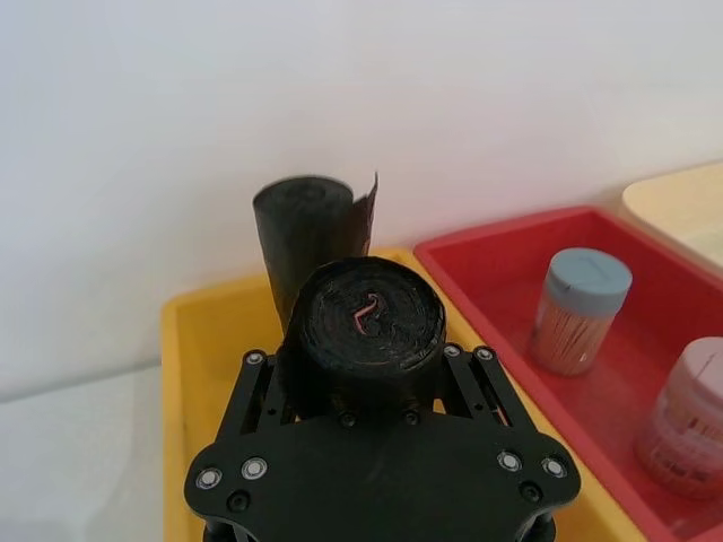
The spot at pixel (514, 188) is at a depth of 0.392 metres.
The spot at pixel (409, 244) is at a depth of 0.383 metres.
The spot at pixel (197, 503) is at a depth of 0.097 metres.
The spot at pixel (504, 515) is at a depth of 0.095 metres.
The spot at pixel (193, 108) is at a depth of 0.259 metres.
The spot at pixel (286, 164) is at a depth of 0.301 metres.
